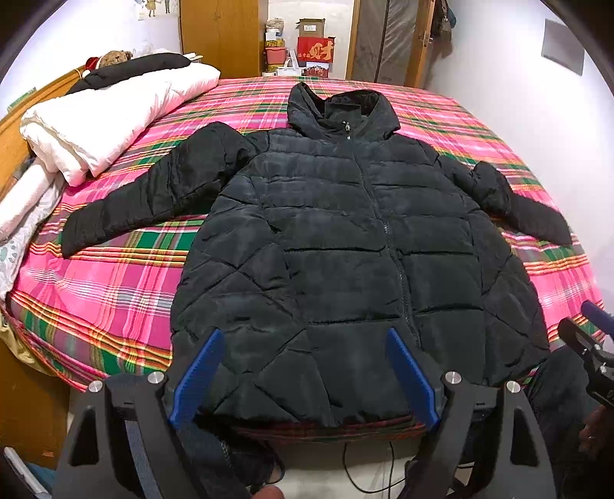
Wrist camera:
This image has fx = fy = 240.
lens-to-surface at x=477, y=365 distance: 19.5 centimetres
lens-to-surface at x=132, y=159 distance: 48.2 centimetres
lens-to-surface at x=334, y=153 distance: 41.3 centimetres
lens-to-surface at x=239, y=387 distance: 16.0 centimetres
lens-to-surface at x=168, y=120 distance: 64.3 centimetres
lens-to-surface at x=383, y=294 distance: 24.6 centimetres
the surface at x=173, y=394 distance from lens: 6.2 centimetres
the surface at x=383, y=294–the surface at x=132, y=159 distance: 68.9 centimetres
